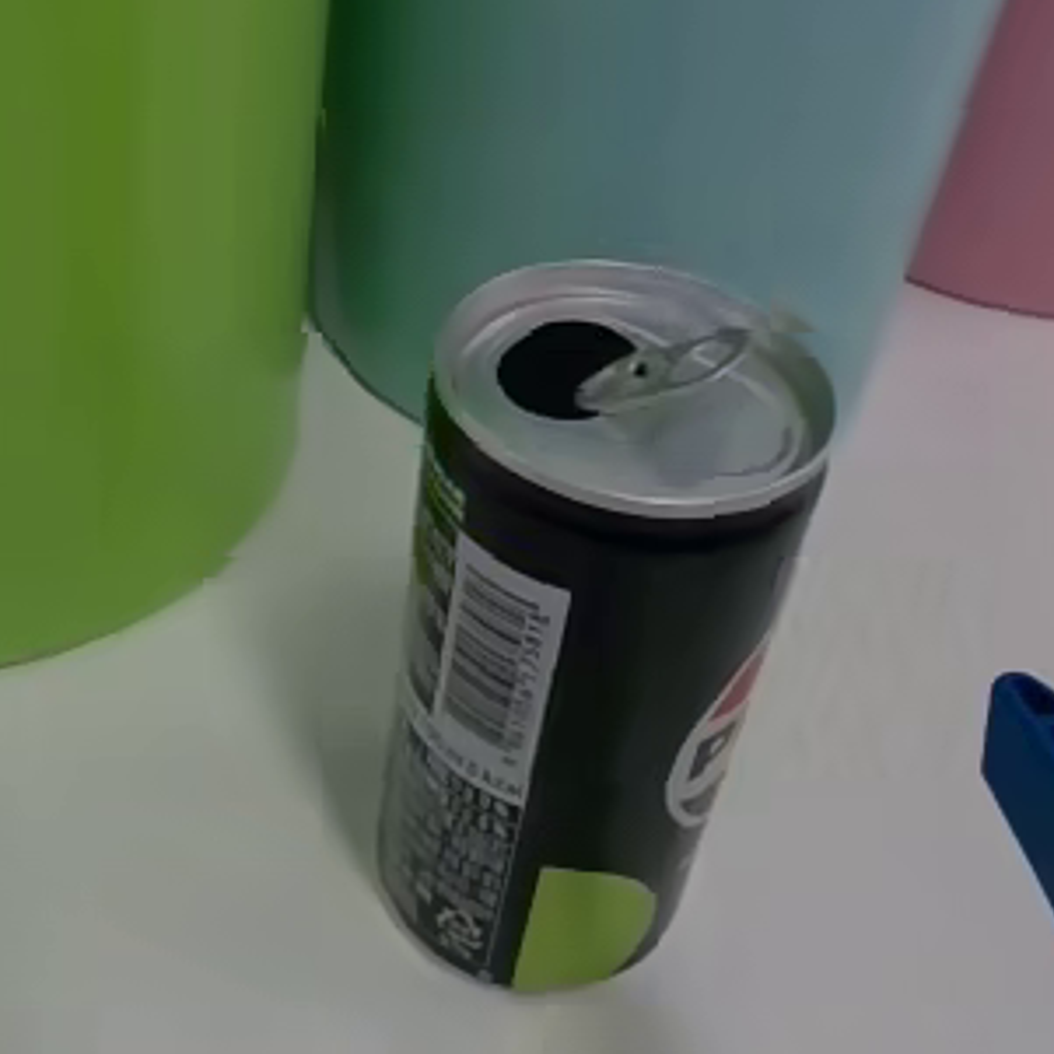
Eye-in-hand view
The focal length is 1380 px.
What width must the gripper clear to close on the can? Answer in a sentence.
The real-world width of the can is close to 47 millimetres.
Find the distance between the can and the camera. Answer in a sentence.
Along the camera's viewing axis, the can is 166 millimetres out.
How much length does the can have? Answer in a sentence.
The real-world length of the can comes to approximately 112 millimetres.
